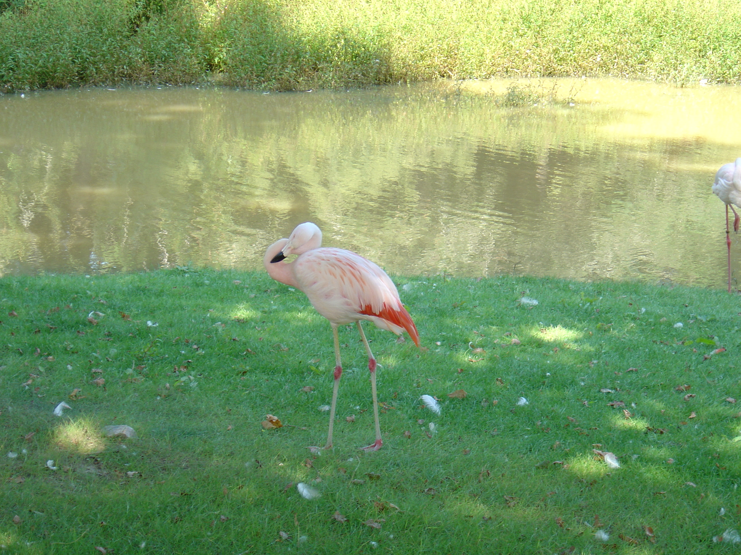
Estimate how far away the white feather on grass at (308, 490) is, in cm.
689.8
